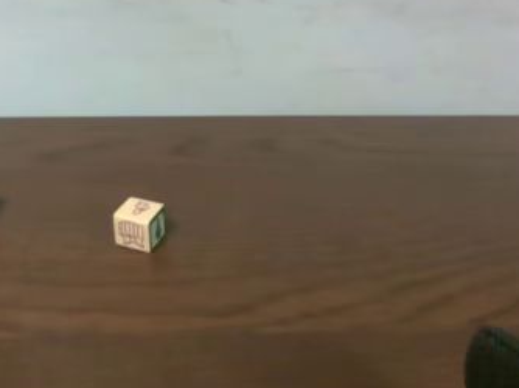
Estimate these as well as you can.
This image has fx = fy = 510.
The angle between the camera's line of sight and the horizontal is 32 deg.
